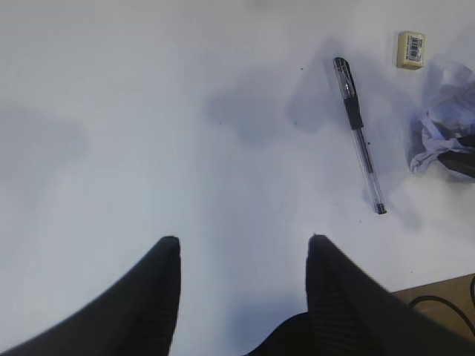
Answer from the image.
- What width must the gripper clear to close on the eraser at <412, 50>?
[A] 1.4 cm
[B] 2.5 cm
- [B]
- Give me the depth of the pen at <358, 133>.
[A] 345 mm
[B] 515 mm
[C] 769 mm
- [A]
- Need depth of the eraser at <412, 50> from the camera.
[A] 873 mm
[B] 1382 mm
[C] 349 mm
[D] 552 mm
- [C]
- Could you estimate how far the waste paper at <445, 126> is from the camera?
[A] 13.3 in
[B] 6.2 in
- [A]
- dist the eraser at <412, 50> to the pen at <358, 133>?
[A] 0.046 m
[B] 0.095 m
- [B]
